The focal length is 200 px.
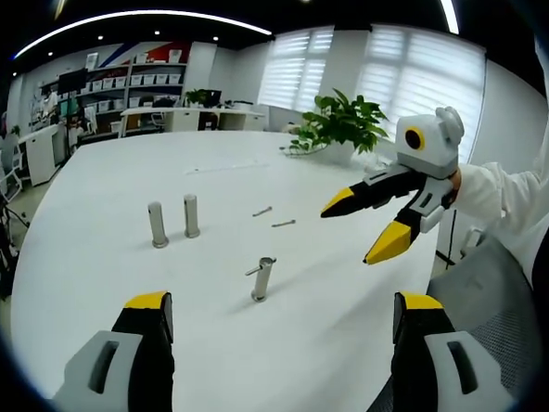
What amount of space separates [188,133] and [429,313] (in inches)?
43.51

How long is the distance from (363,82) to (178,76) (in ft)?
13.979

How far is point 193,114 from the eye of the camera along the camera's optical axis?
8.106ft

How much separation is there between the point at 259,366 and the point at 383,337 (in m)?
0.159

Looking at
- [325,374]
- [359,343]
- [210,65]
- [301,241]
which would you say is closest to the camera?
[325,374]

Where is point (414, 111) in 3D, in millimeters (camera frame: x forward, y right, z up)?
(1710, 1683, 1150)

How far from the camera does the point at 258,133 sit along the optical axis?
47.20 inches

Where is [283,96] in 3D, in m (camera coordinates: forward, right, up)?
(3.384, 0.160, 2.116)

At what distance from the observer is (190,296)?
0.195m

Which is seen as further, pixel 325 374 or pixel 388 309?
pixel 388 309

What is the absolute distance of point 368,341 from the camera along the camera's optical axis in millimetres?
175

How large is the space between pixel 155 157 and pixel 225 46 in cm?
562.6

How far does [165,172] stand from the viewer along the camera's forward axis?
1.515 feet

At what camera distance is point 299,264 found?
0.914 ft

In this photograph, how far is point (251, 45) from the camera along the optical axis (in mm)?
3880

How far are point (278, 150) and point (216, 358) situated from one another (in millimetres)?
831

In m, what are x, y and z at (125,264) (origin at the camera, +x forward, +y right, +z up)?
(0.200, -0.202, -0.078)

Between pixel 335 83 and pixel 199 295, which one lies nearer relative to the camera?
pixel 199 295

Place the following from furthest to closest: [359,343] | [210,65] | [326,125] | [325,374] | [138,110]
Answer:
[210,65], [138,110], [326,125], [359,343], [325,374]

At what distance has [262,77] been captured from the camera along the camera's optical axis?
147.11 inches

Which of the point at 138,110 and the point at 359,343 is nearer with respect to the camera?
the point at 359,343

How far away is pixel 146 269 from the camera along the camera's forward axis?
206 mm

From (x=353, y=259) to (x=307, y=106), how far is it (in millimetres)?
3250
